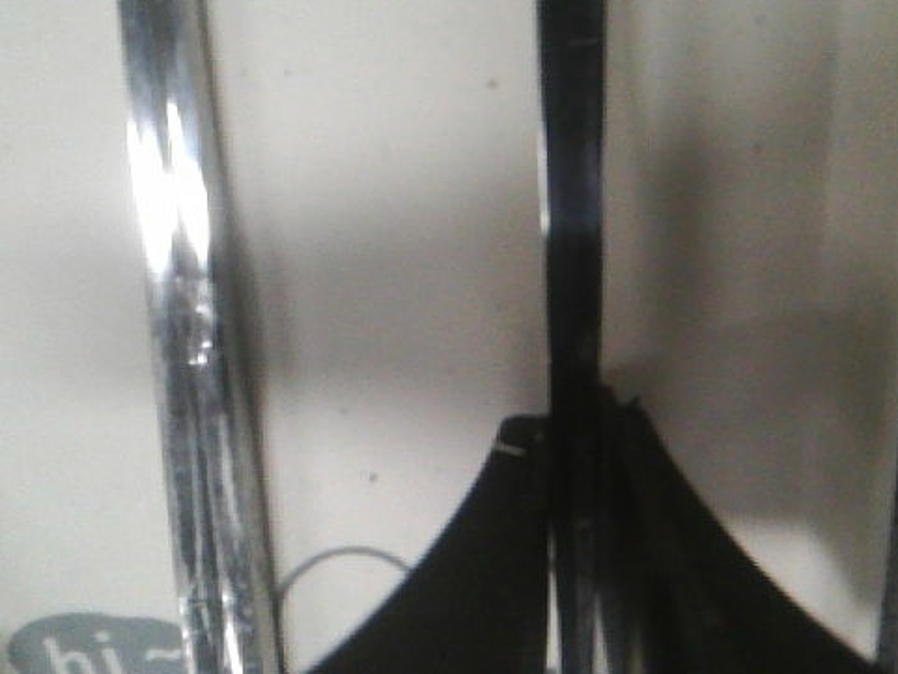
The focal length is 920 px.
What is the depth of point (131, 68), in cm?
11.6
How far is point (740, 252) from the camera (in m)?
0.12
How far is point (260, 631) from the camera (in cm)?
14.2
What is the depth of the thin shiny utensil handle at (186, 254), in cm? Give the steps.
Actual size ≈ 1.2 cm
Opposite edges: (146, 259), (231, 249)
Size in the image = √((231 - 146)² + (259 - 249)²) = 86 px
Depth = focal length · actual size / size in the image = 920 · 1.2 / 86 = 12.8 cm
